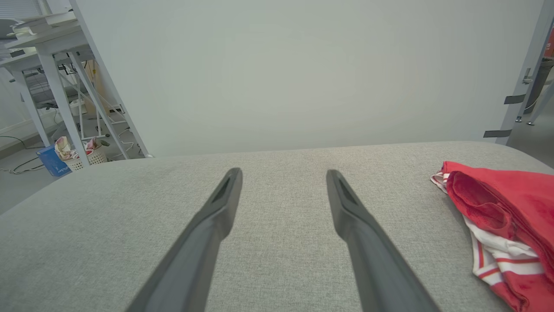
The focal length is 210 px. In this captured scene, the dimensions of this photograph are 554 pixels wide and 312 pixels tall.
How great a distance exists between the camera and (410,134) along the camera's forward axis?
595 millimetres

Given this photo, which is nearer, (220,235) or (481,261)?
(220,235)

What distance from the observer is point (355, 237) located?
0.074m

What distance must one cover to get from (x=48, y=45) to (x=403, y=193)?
56.15 inches

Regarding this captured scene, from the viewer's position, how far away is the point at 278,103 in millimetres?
633

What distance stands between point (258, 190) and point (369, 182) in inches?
6.73

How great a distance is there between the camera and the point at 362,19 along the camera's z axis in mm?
484

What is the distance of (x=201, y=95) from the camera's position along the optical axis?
677 mm

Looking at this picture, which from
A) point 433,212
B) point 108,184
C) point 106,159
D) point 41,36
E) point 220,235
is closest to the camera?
point 220,235

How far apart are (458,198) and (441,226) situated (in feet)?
0.137

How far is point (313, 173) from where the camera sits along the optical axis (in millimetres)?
365

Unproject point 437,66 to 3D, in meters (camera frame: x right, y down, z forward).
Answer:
(0.389, -0.213, 0.498)

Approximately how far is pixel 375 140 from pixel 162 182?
1.854ft

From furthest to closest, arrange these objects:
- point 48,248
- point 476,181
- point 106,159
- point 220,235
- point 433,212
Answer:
point 106,159
point 48,248
point 433,212
point 476,181
point 220,235

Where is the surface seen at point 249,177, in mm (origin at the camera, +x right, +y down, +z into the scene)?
(-48, 39, 379)

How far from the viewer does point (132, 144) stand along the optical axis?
1778mm

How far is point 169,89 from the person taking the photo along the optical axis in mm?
690

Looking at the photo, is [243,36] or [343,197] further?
[243,36]

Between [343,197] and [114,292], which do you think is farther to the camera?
[114,292]

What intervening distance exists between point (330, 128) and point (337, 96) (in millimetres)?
97

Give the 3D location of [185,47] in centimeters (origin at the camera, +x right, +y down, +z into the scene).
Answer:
(-26.0, -31.3, 60.7)

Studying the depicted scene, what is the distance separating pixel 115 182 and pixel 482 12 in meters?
0.863

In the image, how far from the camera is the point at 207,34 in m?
0.577
